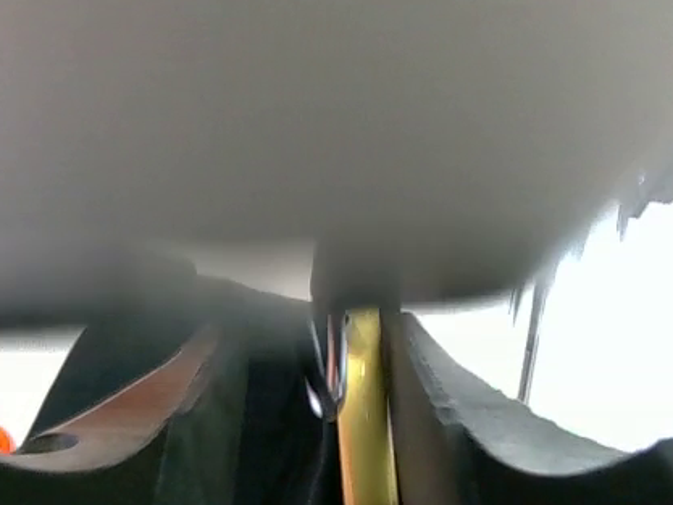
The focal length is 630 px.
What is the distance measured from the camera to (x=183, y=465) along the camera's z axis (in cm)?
8.0

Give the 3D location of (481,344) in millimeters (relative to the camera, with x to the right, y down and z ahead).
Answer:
(106, 67, 460)

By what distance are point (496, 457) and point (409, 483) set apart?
0.192 feet

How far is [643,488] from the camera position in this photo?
0.040 m

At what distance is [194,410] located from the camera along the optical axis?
8.9 centimetres

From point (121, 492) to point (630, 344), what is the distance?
0.468 metres

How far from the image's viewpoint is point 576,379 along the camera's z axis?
0.454 metres

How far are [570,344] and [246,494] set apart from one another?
0.252m

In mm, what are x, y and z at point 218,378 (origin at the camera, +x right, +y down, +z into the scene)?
(-20, 21, 107)

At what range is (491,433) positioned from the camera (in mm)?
78

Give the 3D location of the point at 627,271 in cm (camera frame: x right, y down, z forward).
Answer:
(21.8, 1.4, 47.2)

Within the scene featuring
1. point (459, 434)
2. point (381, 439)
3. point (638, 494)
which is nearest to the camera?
point (638, 494)

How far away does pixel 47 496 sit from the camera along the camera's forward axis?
4.6cm

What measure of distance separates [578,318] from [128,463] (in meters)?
0.450

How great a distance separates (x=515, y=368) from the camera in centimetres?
45.7

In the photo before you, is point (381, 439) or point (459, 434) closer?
point (459, 434)

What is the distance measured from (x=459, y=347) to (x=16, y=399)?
1.058 ft

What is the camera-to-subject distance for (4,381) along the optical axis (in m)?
0.454

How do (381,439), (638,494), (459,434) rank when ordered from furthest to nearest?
(381,439), (459,434), (638,494)

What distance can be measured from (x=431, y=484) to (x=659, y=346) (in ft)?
1.398

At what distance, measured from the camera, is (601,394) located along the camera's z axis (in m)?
0.451
